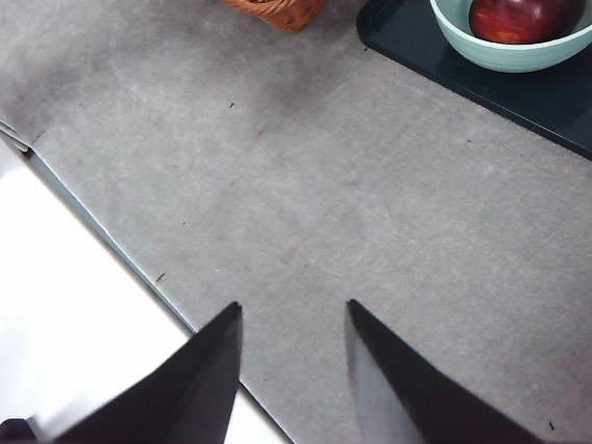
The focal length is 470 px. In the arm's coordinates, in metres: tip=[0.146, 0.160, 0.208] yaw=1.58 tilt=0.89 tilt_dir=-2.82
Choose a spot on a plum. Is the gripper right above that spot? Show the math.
Plum: pixel (527, 1)
Going straight down, the gripper lands at: (400, 387)
Error right in the picture ~ 0.106 m
Error up in the picture ~ 0.215 m
Picture right, in the arm's axes = (cos(yaw), sin(yaw)) = (cos(1.58), sin(1.58)) = (-0.009, 1.000)
Picture up, in the arm's axes = (-sin(yaw), cos(yaw)) = (-1.000, -0.009)
Move = error right * picture right + error up * picture up = 0.106 * (-0.009, 1.000) + 0.215 * (-1.000, -0.009) = (-0.216, 0.104) m
Goal = tip + move = (0.146, 0.160) + (-0.216, 0.104) = (-0.070, 0.264) m
Length of the move = sqrt((-0.216)**2 + 0.104**2) = 0.240 m
Lined up (within 0.02 m)? 0.240 >= 0.02, so no
